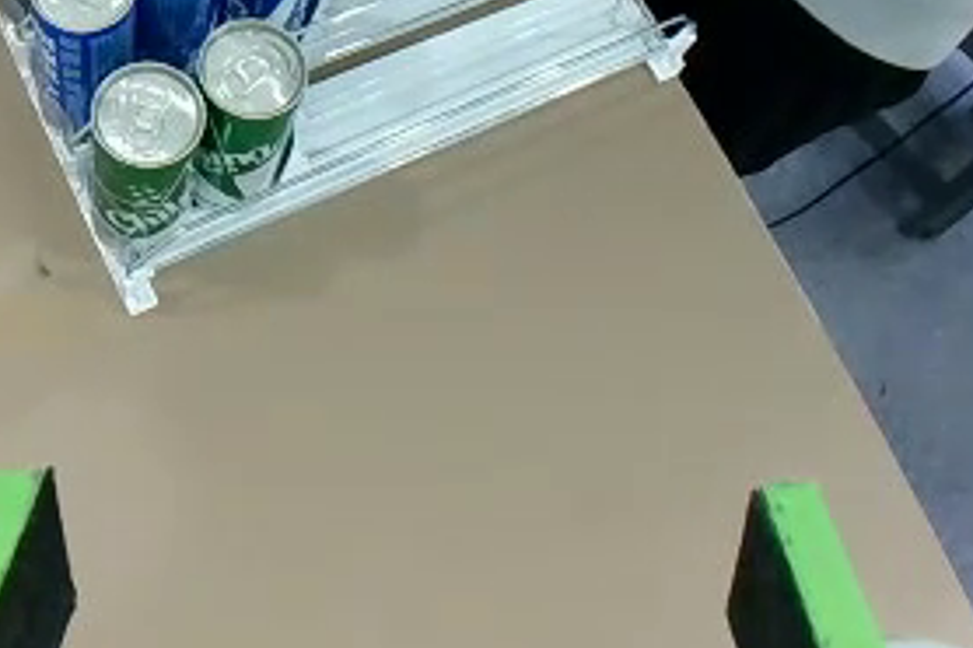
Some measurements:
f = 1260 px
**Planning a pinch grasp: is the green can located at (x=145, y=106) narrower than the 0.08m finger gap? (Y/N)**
Y.

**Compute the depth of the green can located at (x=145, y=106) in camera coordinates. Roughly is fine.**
It's 56cm away.

